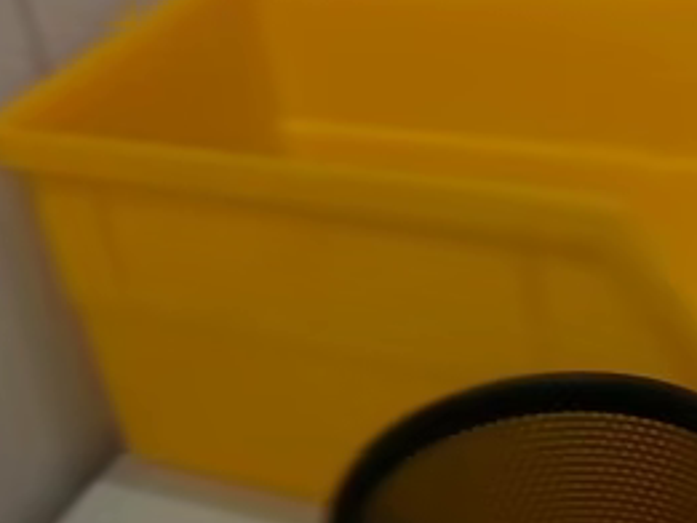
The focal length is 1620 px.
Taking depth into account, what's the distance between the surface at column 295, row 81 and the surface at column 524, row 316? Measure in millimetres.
180 millimetres.
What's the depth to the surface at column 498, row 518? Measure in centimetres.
32.6 centimetres.
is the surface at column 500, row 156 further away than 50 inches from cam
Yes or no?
No.
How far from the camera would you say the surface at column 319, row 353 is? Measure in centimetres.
41.7 centimetres.
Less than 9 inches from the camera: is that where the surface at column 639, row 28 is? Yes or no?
No.
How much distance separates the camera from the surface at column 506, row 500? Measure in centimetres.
32.5 centimetres.
